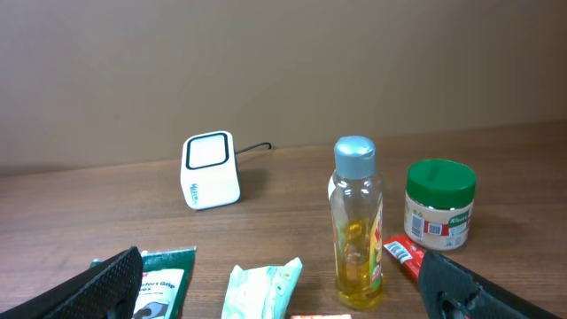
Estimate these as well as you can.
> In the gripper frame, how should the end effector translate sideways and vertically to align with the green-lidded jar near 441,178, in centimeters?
right by 16.4 centimeters; down by 6.9 centimeters
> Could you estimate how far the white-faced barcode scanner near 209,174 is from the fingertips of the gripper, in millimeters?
369 millimeters
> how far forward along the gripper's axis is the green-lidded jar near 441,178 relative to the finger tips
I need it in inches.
7.4 inches
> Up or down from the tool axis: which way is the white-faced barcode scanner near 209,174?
down
